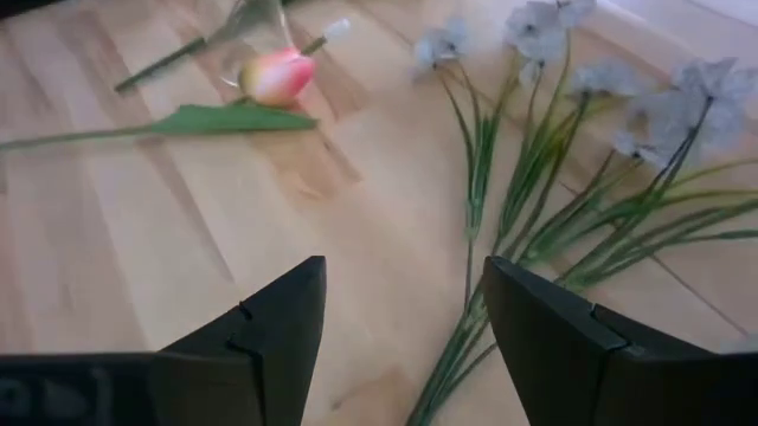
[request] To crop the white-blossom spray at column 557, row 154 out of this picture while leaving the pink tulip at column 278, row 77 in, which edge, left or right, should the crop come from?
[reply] right
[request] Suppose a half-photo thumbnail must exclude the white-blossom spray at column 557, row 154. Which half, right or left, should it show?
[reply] left
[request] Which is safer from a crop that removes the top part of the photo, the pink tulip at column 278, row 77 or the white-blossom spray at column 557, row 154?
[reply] the white-blossom spray
